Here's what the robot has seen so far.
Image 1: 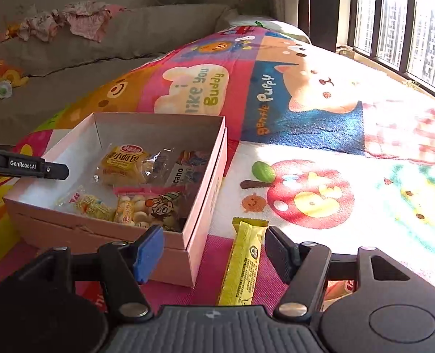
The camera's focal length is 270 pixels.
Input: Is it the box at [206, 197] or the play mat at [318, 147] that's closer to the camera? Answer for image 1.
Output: the box
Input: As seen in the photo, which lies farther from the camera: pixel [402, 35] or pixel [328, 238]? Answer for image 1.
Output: pixel [402, 35]
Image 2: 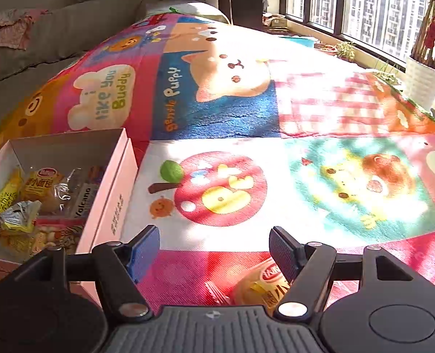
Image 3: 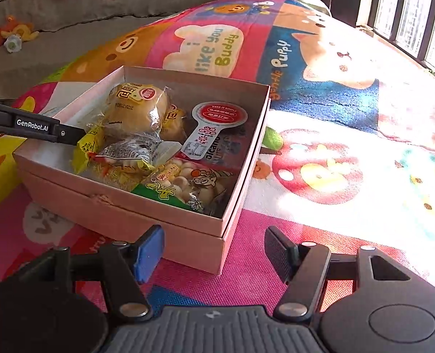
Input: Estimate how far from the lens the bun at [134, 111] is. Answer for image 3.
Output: 25.3 cm
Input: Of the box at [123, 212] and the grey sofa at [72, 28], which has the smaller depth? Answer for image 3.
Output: the box
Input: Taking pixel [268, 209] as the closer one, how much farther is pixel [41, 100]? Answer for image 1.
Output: 62.4 cm
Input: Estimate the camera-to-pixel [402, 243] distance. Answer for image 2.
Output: 24.8 cm
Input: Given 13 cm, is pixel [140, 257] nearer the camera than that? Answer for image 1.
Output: yes
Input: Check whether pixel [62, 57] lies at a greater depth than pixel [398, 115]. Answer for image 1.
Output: yes
